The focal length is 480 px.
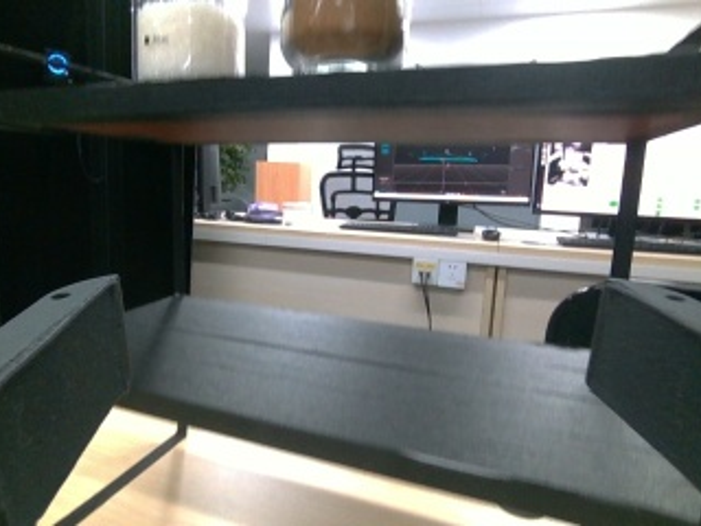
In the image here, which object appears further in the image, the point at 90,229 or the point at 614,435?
the point at 90,229

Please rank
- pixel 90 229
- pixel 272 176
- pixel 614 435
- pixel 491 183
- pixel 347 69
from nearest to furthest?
pixel 347 69 < pixel 614 435 < pixel 90 229 < pixel 491 183 < pixel 272 176

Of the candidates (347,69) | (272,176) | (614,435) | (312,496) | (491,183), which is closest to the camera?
(347,69)

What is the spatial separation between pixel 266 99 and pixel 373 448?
15.9 centimetres

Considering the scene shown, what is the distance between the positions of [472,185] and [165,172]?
1.130 metres

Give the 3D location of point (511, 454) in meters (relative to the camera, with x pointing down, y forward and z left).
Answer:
(0.083, 0.211, -0.069)

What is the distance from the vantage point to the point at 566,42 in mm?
3887

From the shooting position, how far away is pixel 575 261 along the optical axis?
4.883ft

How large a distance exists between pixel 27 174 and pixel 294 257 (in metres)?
0.870

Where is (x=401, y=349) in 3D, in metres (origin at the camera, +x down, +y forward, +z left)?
(0.060, 0.334, -0.035)

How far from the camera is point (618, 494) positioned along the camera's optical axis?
18.9 cm

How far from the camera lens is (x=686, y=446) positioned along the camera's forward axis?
0.077 metres

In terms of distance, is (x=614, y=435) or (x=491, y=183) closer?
(x=614, y=435)

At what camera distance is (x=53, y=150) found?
1.356 meters

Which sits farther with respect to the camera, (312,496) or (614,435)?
(312,496)

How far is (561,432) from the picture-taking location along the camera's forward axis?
232 mm

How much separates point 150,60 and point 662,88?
21.4 centimetres

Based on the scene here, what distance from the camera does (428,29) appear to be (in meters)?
4.238

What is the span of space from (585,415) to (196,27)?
0.276 metres

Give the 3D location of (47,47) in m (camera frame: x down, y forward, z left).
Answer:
(-0.635, 1.329, 0.891)

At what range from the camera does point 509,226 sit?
196.9 cm

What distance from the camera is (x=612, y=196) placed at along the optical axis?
5.528ft

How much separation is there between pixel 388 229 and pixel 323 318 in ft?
4.590
